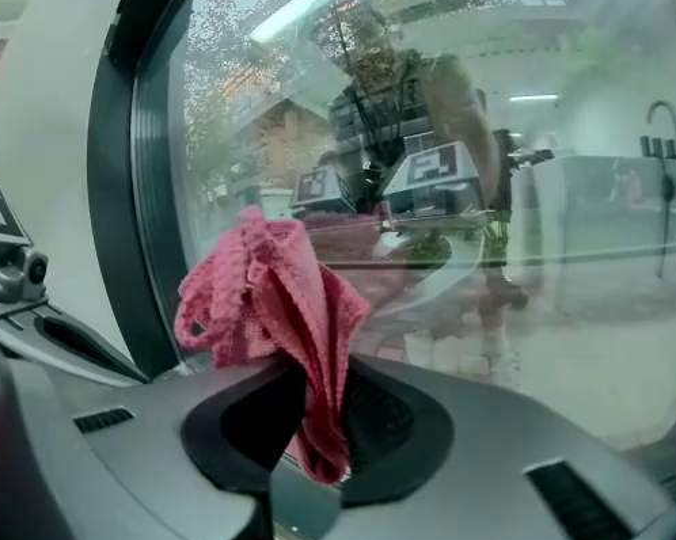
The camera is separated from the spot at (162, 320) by 35 centimetres.
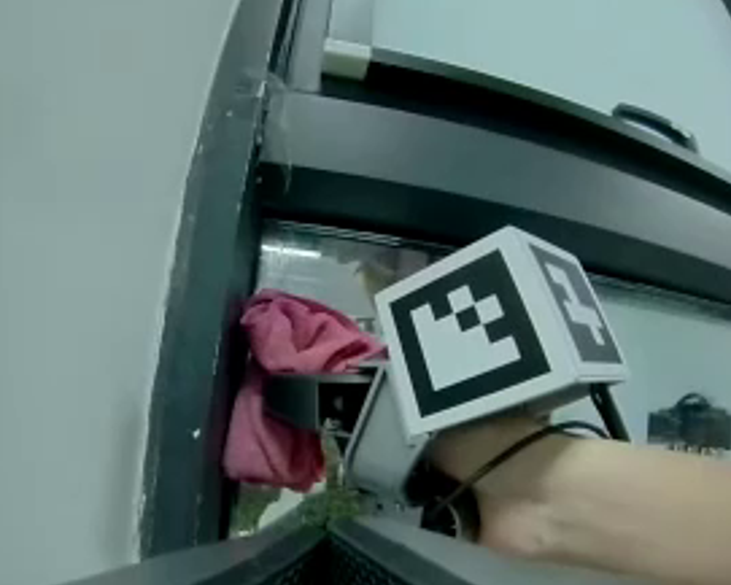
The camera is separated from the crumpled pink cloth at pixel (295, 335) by 27 centimetres.
